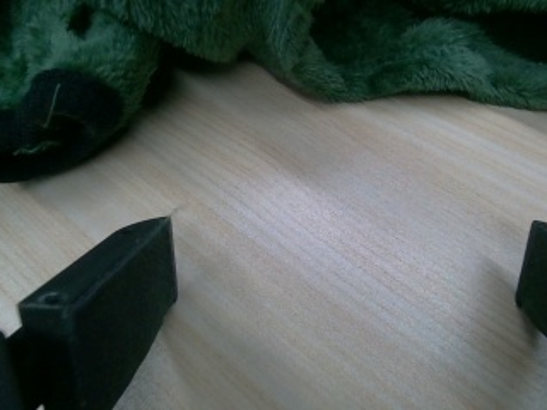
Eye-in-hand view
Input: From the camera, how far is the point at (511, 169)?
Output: about 11.0 centimeters
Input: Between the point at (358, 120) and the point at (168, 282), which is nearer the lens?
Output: the point at (168, 282)
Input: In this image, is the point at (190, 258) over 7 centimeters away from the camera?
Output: yes
